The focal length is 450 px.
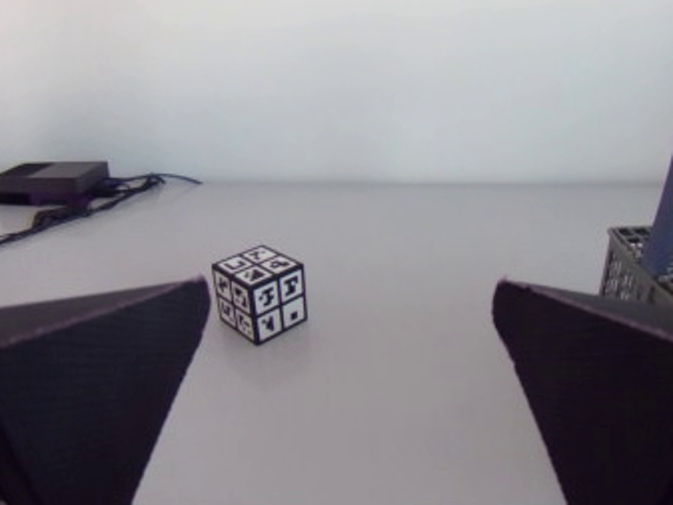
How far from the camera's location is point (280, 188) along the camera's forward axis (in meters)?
0.790

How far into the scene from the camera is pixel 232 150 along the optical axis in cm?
80.7

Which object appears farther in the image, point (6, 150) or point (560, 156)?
point (6, 150)

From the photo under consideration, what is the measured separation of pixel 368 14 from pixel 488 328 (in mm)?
552

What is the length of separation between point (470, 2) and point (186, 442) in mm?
738

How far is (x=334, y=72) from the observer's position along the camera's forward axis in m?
0.730

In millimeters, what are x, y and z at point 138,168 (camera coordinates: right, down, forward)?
(-400, -157, 840)

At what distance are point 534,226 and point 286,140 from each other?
0.449 m

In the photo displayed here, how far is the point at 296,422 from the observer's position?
0.310 m

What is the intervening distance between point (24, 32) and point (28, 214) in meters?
0.425

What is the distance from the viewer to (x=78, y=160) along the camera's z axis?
2.776 feet

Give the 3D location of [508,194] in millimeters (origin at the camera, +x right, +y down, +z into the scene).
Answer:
(291, -92, 725)

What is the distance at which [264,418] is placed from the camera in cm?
31.4

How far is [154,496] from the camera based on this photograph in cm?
24.3

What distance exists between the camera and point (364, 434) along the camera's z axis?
300 millimetres

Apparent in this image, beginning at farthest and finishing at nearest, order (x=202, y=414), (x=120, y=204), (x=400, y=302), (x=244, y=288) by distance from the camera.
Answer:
(x=120, y=204), (x=400, y=302), (x=244, y=288), (x=202, y=414)

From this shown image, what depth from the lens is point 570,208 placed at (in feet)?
2.155

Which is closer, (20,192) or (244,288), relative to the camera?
(244,288)

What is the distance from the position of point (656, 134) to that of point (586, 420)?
36.12 inches

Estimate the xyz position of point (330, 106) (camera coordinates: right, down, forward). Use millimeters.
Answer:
(-11, -252, 756)

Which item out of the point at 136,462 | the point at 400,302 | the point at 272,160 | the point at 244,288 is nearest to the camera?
the point at 136,462

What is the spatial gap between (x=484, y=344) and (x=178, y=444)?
0.859 feet
